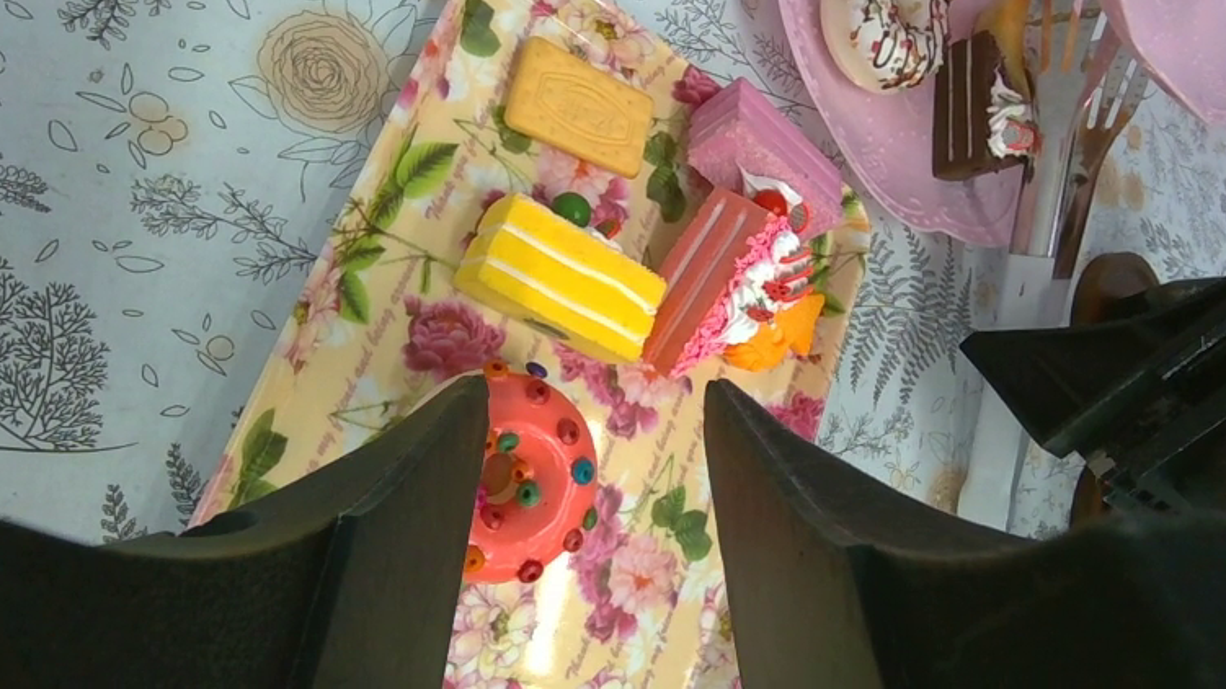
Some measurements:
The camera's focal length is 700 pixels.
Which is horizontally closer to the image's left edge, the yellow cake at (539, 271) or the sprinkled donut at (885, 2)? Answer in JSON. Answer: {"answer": "the yellow cake"}
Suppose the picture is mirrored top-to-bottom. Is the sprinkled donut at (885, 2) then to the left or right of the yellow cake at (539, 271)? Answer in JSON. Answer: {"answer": "right"}
